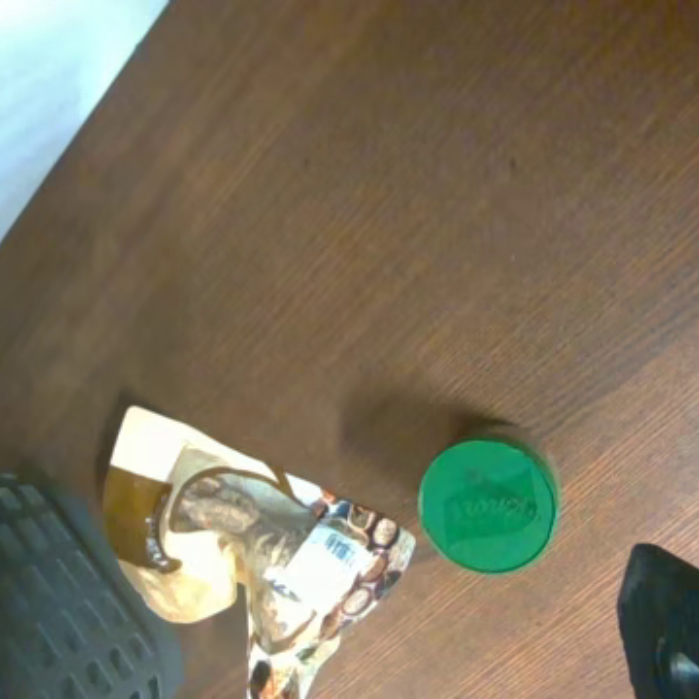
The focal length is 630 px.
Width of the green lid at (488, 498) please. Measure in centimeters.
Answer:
6.5
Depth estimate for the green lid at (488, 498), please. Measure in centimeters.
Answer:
30.6
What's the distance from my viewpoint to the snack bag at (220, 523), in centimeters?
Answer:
41.8
